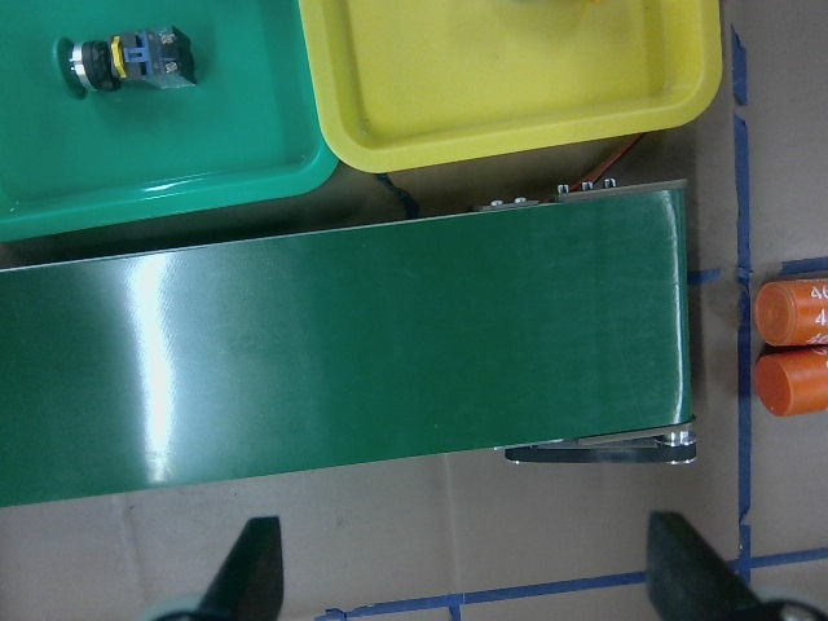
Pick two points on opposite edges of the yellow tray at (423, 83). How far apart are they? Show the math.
Real size ≈ 25.9 cm
Edges: (315, 86), (717, 86)
Apparent size = 717 − 315 = 402 px
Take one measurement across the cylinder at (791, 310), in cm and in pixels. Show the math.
Real size ≈ 4.4 cm
Edges: (791, 281), (791, 344)
Apparent size = 344 − 281 = 63 px
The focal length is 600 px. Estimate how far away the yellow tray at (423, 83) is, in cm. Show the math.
Distance from the camera = focal length × real size ÷ apparent size = 600 × 25.9 ÷ 402 = 38.7 cm
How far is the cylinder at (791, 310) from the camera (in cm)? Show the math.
Distance from the camera = focal length × real size ÷ apparent size = 600 × 4.4 ÷ 63 = 41.9 cm
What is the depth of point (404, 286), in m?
0.36
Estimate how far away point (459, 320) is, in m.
0.37
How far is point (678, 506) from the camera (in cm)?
47.3
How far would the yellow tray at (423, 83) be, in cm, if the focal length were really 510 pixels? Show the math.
Distance from the camera = focal length × real size ÷ apparent size = 510 × 25.9 ÷ 402 = 32.9 cm
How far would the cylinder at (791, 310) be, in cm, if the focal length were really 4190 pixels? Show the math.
Distance from the camera = focal length × real size ÷ apparent size = 4190 × 4.4 ÷ 63 = 292.6 cm
